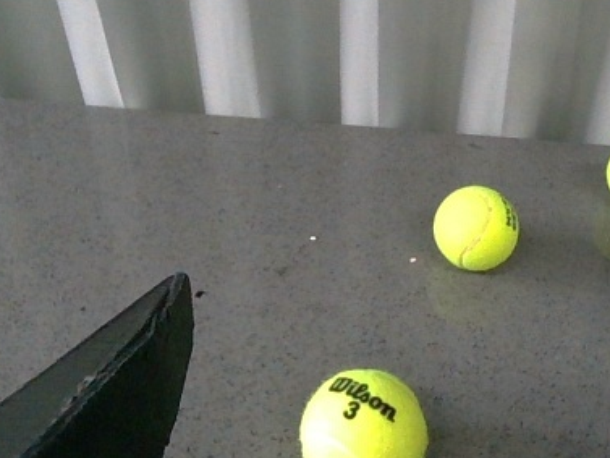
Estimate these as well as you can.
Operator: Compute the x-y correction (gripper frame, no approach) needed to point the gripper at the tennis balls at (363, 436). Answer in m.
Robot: Left by 0.024 meters, down by 0.213 meters.
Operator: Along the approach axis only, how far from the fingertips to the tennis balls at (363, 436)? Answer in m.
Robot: 0.137 meters.
